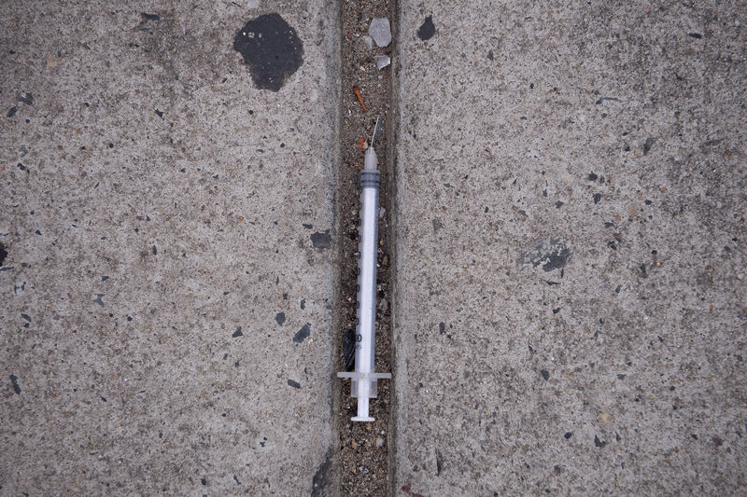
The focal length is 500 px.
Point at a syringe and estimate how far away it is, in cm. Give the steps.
Pixel: (365, 292)
Endpoints: (362, 421), (376, 121)
Size in pixels = sqrt((376 - 362)**2 + (421 - 121)**2) = 300 px
True size ~ 10.9 cm
Depth = focal length * true size / size in pixels = 500 * 10.9 / 300 = 18.2 cm
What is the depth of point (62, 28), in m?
0.185
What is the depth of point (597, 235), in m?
0.182
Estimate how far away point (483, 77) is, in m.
0.187
